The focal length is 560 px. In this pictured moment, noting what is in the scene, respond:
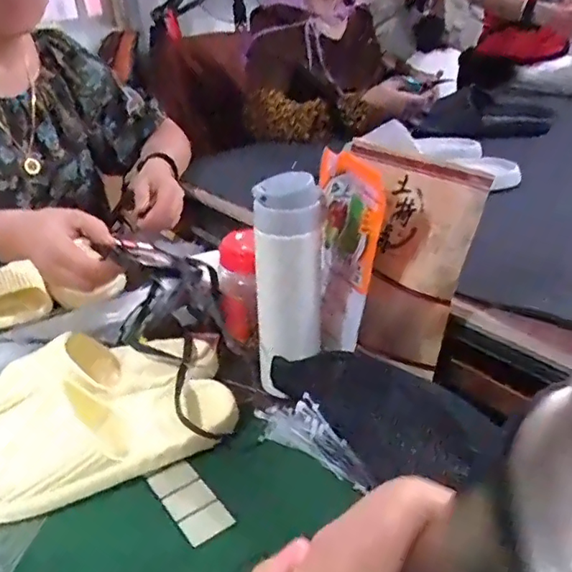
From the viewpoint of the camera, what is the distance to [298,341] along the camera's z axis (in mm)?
555

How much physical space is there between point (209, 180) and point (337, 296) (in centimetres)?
100.4

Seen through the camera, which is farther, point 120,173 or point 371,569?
point 120,173

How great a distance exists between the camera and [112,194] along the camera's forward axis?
109.2cm

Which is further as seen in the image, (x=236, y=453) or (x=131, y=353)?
(x=131, y=353)

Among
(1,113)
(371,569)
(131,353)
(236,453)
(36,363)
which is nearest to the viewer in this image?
(371,569)

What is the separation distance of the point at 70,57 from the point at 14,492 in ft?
2.37

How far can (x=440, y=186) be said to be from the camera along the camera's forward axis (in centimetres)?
51.3

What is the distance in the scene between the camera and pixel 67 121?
93.0cm

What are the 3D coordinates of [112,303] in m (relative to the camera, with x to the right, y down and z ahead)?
(-0.235, 0.024, 0.763)

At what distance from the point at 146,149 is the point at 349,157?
572 mm

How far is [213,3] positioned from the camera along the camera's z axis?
2.53 metres

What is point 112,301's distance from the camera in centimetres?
76.6

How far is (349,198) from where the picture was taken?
0.56m

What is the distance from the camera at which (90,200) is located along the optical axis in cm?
99.9

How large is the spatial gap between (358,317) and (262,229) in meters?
0.13

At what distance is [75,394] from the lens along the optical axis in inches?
20.44

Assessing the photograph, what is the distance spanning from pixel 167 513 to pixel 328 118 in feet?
2.69

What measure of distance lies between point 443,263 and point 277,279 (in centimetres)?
15.2

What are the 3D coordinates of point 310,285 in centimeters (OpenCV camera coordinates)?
(2.4, 0.0, 53.6)

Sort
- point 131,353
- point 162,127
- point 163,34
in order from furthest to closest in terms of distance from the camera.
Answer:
1. point 163,34
2. point 162,127
3. point 131,353

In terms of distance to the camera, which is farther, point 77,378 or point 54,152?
point 54,152

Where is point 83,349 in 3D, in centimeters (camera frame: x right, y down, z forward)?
(-21.4, 6.7, 59.8)
